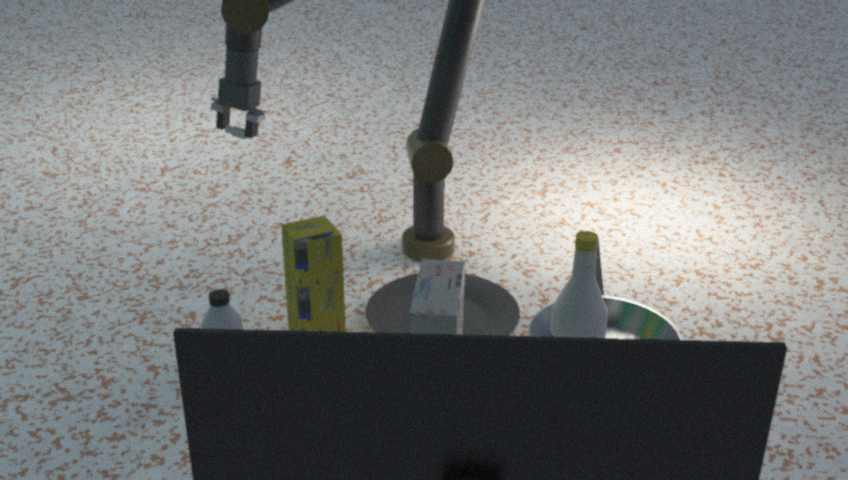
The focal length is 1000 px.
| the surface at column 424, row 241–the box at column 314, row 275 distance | 0.37 m. |
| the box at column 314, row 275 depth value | 1.53 m. |
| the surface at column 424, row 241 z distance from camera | 1.86 m. |
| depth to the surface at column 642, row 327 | 1.64 m. |
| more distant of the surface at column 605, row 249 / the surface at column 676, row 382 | The surface at column 605, row 249. |
